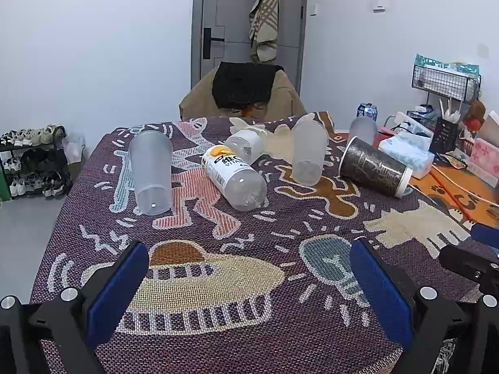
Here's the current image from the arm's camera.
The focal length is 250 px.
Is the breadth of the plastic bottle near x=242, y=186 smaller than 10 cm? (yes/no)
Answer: yes
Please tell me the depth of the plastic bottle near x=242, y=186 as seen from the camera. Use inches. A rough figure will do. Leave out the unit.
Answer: 15
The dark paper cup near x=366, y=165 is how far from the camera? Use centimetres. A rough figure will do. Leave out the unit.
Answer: 44
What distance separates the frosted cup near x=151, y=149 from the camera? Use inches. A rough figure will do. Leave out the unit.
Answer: 16
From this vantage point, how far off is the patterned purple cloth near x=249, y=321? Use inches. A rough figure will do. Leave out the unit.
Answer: 9
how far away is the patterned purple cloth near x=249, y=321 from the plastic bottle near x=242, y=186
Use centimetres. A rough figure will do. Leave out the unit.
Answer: 20
